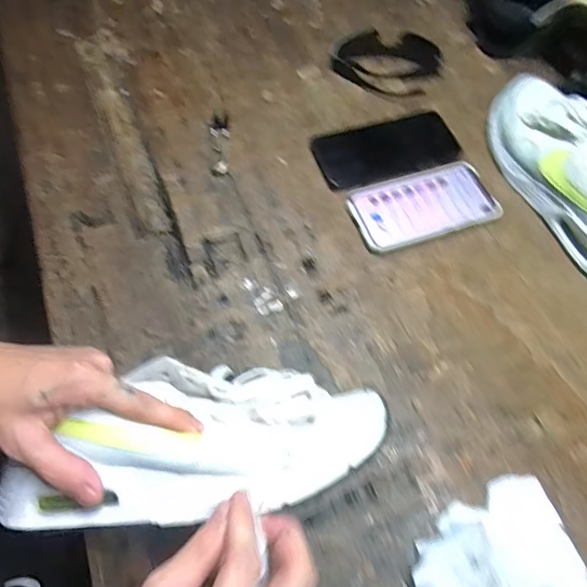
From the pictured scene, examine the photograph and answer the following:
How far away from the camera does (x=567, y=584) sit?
1.104 ft

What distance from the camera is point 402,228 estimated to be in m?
0.493

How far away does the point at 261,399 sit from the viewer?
1.070ft

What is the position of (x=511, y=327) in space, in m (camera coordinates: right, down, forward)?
(0.215, 0.034, 0.454)

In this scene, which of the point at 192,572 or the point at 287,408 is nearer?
the point at 192,572

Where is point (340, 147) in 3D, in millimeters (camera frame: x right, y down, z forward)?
(56, -174, 546)

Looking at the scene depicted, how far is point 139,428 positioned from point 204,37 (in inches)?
23.50

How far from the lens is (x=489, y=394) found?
0.419m

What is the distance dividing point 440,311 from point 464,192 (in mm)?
150

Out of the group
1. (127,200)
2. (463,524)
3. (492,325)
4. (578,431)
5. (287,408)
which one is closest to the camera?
(287,408)

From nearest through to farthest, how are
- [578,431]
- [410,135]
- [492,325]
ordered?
[578,431] → [492,325] → [410,135]

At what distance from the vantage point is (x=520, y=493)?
14.36 inches

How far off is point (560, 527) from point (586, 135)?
0.377 meters

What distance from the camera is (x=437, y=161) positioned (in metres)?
0.538

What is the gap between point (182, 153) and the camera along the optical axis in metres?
0.533

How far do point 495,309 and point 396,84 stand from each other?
0.337 m

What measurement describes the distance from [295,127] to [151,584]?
48.7 cm

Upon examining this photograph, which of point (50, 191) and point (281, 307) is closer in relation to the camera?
point (281, 307)

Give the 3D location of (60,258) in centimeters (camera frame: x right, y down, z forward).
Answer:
(-23.3, -3.5, 45.9)

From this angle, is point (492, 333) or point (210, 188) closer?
point (492, 333)

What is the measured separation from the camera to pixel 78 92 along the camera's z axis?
22.73 inches

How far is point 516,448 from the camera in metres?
0.396

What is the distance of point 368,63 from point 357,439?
0.516m
